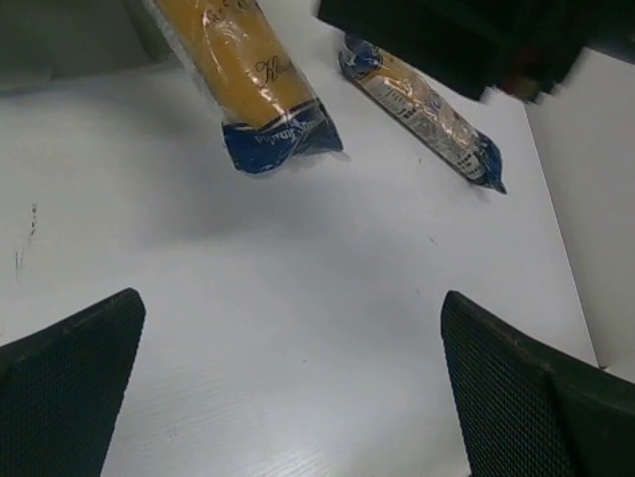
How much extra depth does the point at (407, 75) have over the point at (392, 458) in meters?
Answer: 0.101
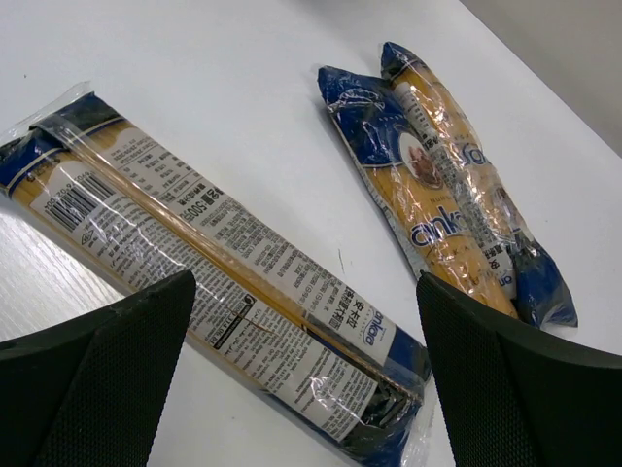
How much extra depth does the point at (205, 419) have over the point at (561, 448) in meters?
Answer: 0.130
